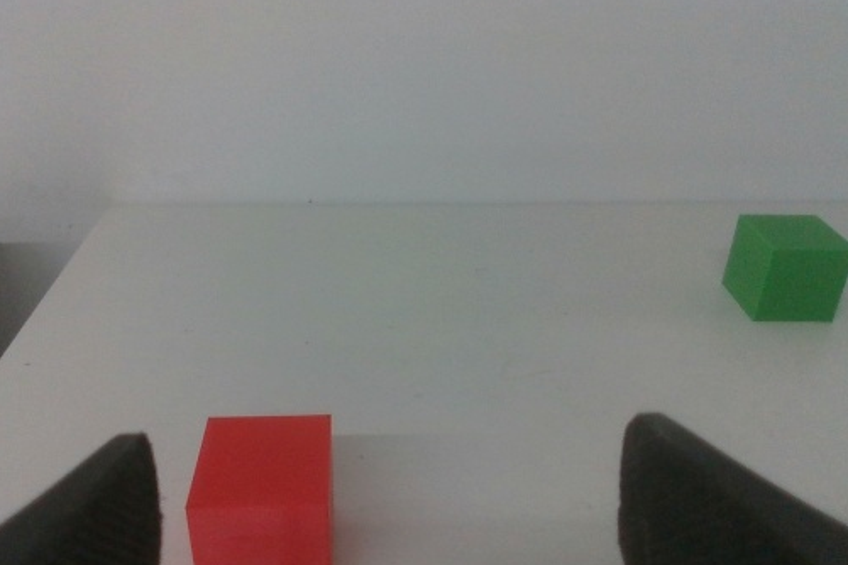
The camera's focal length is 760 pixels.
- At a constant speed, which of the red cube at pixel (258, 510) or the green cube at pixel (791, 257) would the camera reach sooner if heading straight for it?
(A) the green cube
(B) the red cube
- (B)
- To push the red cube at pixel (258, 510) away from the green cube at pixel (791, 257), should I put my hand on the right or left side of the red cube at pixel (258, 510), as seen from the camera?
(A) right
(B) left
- (A)
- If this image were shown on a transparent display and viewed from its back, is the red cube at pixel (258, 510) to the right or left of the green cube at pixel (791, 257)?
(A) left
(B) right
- (B)
